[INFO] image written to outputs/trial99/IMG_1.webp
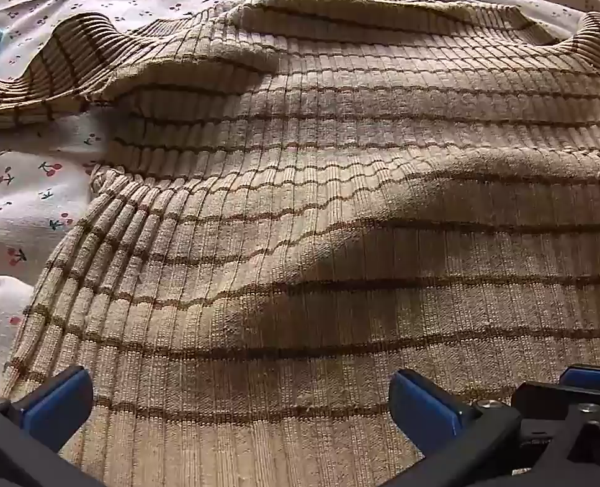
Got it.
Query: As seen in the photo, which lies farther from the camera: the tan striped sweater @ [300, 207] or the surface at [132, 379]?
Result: The tan striped sweater @ [300, 207] is farther.
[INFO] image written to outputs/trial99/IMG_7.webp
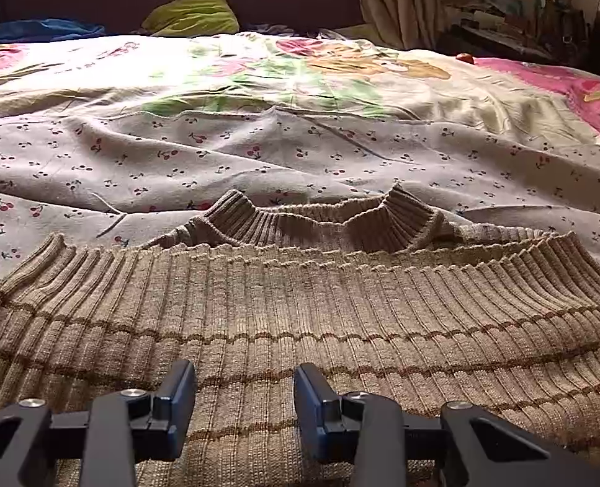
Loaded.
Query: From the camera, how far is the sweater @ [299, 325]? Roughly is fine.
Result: Approximately 219 mm.
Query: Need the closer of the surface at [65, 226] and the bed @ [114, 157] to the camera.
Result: I'd say the surface at [65, 226].
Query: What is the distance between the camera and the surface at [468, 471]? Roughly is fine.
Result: Somewhere near 69 mm.
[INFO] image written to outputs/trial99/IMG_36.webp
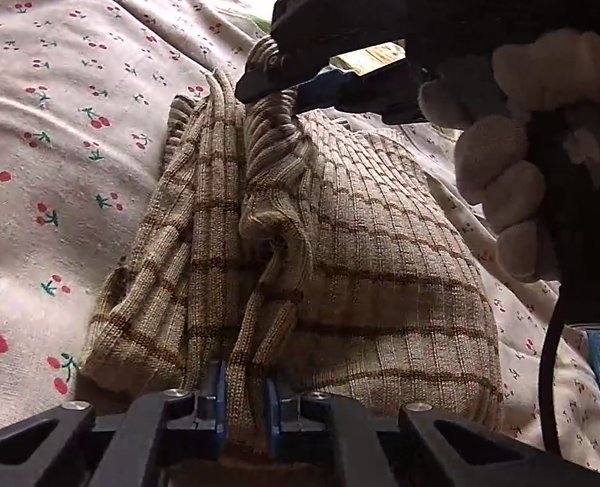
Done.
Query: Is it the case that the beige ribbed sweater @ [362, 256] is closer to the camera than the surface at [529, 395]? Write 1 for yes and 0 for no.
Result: 1
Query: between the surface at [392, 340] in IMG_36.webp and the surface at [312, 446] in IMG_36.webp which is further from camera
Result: The surface at [392, 340] in IMG_36.webp, I'd say.
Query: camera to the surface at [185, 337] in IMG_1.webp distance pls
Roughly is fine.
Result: 188 mm or so.
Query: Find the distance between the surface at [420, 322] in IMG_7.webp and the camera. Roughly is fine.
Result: About 232 mm from the camera.
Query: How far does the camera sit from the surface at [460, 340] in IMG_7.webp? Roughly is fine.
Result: Approximately 216 mm.
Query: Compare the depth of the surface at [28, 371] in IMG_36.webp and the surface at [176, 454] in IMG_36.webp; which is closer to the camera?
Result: The surface at [176, 454] in IMG_36.webp.
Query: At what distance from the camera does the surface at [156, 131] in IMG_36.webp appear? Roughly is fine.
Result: Estimated at 263 mm.
